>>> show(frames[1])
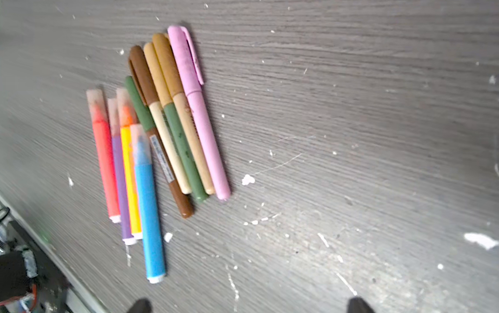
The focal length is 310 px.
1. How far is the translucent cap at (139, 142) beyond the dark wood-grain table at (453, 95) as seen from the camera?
Approximately 0.139 meters.
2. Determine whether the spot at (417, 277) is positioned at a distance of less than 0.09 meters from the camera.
No.
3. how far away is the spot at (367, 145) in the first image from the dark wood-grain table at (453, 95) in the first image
Approximately 0.047 meters.
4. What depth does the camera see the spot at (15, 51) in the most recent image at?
Approximately 0.494 meters.
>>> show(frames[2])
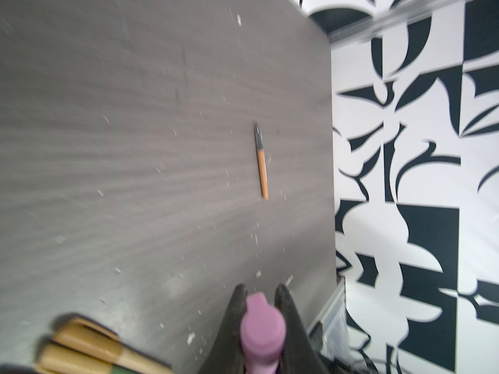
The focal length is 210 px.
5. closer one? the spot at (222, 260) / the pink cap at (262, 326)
The pink cap at (262, 326).
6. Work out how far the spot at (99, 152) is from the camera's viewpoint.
Approximately 0.194 meters.
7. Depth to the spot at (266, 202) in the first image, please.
Approximately 0.220 meters.
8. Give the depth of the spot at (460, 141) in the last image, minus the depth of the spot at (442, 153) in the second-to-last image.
0.328 meters.
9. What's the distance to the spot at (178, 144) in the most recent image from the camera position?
Approximately 0.250 meters.
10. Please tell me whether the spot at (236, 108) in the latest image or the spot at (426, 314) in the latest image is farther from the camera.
The spot at (426, 314) in the latest image.
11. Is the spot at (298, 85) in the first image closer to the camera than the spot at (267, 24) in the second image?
Yes.
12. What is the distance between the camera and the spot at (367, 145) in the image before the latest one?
Approximately 0.175 meters.
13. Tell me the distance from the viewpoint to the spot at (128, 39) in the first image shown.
Approximately 0.306 meters.
